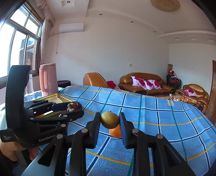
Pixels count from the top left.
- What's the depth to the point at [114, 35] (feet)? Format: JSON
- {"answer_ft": 7.6}
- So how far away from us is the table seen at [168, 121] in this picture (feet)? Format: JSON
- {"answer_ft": 0.8}
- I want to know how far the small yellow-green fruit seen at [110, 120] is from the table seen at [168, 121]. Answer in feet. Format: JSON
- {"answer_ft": 0.9}
